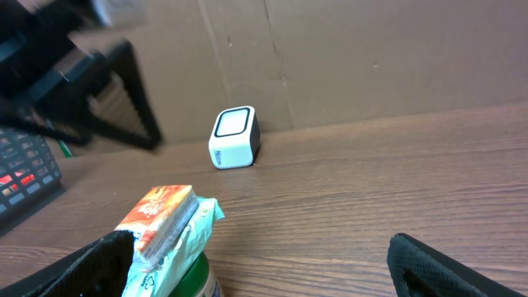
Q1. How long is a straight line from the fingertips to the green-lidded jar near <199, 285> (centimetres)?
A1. About 17.1 cm straight-line.

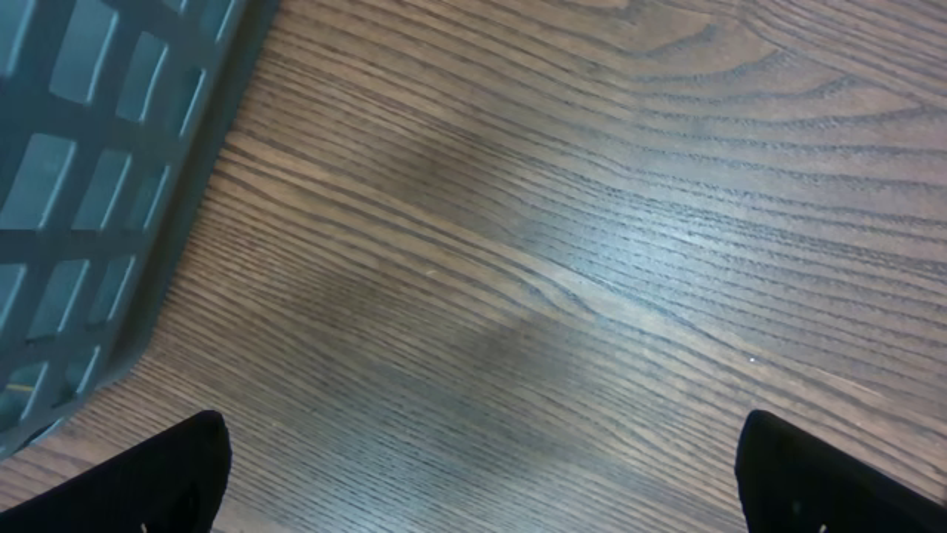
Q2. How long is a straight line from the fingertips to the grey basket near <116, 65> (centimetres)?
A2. About 14.0 cm straight-line.

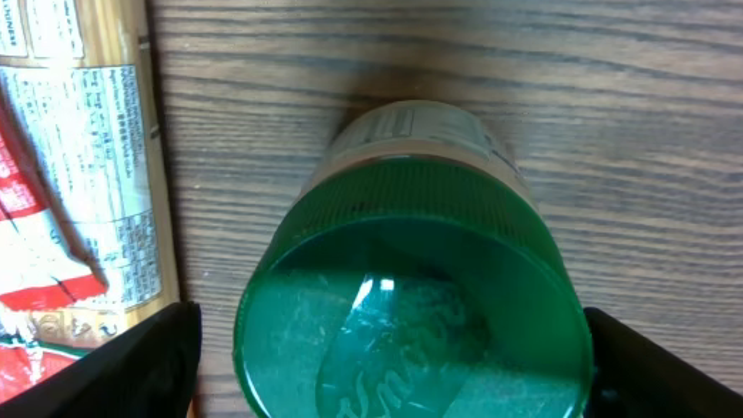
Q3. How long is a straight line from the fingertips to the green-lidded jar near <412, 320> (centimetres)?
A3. About 2.0 cm straight-line.

